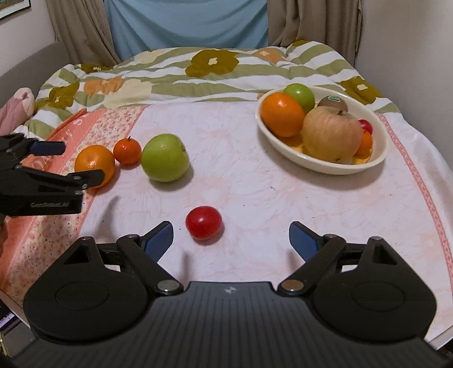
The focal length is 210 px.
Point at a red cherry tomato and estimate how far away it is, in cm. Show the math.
Position in the image: (204, 222)
Endpoints: (186, 228), (222, 217)
Apparent size = √((222 − 186)² + (228 − 217)²) = 38 px
Physical size ≈ 3.4 cm
Distance from the camera = focal length × physical size / apparent size = 210 × 3.4 / 38 = 18.8 cm
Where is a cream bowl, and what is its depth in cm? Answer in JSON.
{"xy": [326, 166], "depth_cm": 20.4}
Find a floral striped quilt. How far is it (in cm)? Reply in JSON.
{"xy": [170, 74], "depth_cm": 88.6}
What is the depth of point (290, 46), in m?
1.05
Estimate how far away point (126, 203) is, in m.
0.23
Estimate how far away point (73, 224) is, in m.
0.21
